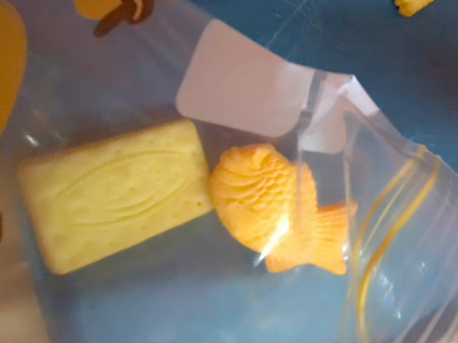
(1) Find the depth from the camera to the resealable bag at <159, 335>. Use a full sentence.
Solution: From the lens, the resealable bag at <159, 335> is about 187 millimetres away.
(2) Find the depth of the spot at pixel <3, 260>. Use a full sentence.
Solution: From the lens, the spot at pixel <3, 260> is about 174 millimetres away.
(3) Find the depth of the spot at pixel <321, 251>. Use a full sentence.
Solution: From the lens, the spot at pixel <321, 251> is about 187 millimetres away.
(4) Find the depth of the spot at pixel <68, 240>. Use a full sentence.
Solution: From the lens, the spot at pixel <68, 240> is about 170 millimetres away.
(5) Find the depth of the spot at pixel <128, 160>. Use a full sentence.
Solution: From the lens, the spot at pixel <128, 160> is about 168 millimetres away.
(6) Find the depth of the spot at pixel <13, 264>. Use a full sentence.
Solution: From the lens, the spot at pixel <13, 264> is about 176 millimetres away.
